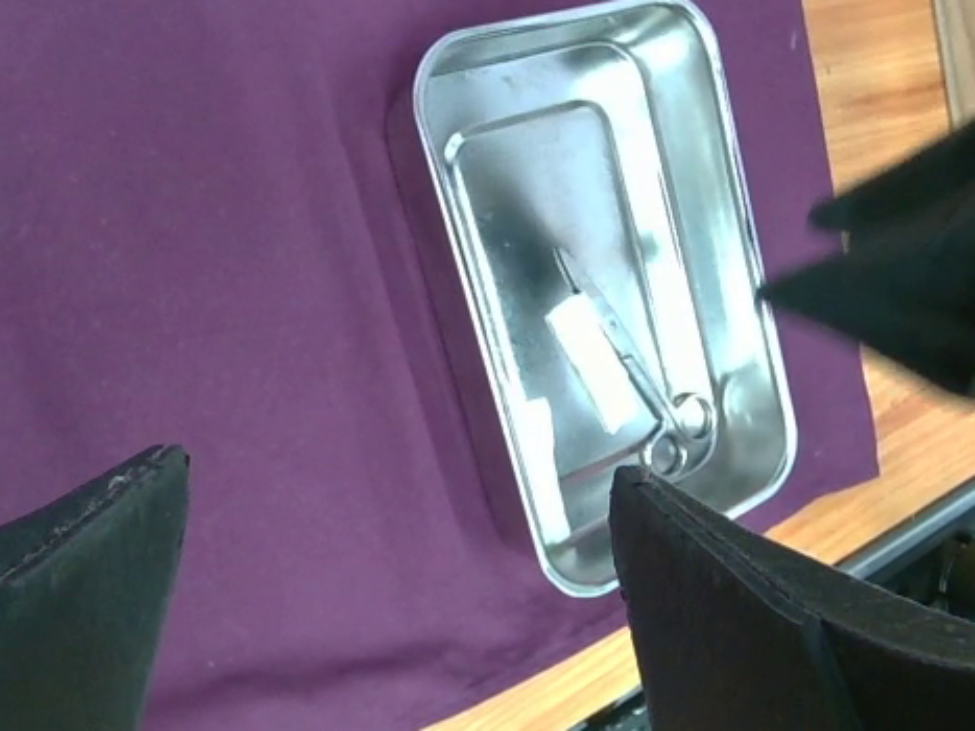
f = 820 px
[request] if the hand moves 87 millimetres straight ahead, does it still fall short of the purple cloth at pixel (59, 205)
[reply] Yep.
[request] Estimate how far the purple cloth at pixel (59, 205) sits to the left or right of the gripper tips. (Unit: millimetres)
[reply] left by 126
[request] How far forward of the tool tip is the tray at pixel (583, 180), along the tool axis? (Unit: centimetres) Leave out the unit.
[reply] 24
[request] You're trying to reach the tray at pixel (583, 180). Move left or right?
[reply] right
